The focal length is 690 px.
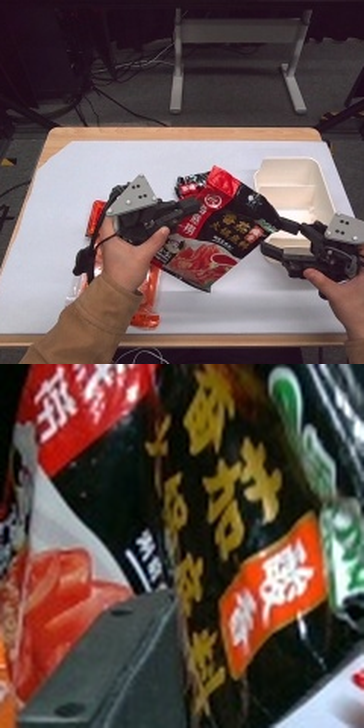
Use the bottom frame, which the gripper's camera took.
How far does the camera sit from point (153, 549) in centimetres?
17.8

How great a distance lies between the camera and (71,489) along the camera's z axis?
19.5 centimetres

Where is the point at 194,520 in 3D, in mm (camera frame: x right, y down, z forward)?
(3, -6, 158)

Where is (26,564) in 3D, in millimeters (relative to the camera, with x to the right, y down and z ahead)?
(-43, 6, 210)

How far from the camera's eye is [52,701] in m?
0.07

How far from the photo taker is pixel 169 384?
17.0 centimetres

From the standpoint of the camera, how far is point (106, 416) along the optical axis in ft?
0.61

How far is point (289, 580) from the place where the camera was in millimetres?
132

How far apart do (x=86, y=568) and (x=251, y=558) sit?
66 millimetres

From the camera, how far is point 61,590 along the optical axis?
0.20m

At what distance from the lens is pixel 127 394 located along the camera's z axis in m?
0.18

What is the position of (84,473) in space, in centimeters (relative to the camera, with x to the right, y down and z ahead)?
(-2.5, -1.9, 19.2)

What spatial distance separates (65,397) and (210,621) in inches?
3.18

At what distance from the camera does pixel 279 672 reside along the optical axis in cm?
13.4
